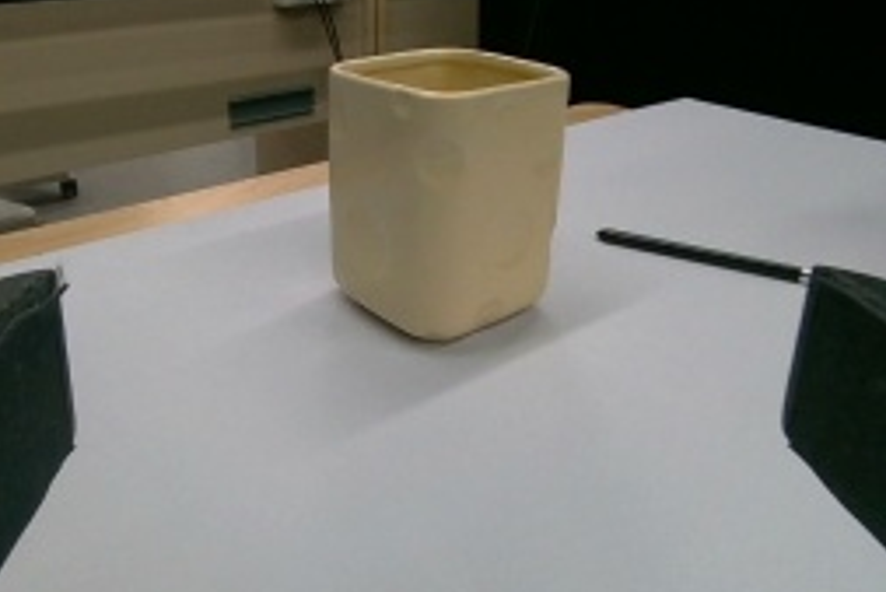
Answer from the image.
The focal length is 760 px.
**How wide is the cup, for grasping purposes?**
0.097 m.

